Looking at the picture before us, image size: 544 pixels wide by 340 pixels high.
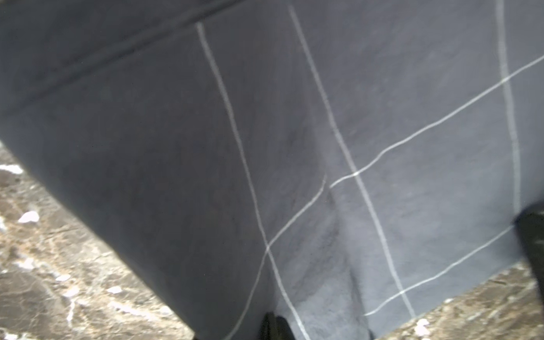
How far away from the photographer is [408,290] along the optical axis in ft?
0.578

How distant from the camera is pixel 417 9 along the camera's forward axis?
111mm

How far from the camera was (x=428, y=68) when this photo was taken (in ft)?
0.393

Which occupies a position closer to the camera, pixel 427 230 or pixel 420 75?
pixel 420 75

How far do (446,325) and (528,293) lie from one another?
7.1 cm

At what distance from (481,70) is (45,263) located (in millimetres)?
223

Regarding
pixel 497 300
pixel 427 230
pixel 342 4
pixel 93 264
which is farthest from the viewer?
pixel 497 300

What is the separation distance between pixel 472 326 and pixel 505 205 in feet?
0.404

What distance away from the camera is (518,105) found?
0.441ft

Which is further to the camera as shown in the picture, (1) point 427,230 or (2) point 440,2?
(1) point 427,230

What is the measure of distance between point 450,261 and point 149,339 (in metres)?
0.194

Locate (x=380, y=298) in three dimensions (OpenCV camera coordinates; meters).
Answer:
(0.070, 0.079, 0.173)

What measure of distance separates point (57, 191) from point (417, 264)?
0.194 m

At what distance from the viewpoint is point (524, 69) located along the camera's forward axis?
0.129 m

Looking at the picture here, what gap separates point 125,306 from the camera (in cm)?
14.0

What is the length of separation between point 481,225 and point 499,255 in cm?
4.6

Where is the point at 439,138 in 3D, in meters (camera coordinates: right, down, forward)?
(0.079, -0.014, 0.131)

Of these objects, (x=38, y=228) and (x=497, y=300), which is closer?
(x=38, y=228)

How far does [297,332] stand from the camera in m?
0.142

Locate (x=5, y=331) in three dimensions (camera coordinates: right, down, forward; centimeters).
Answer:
(-14.6, 8.3, 12.7)

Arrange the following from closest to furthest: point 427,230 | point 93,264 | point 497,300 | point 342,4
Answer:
point 342,4, point 93,264, point 427,230, point 497,300

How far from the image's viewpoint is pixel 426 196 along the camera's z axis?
14.0 centimetres

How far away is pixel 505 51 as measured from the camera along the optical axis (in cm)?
12.4
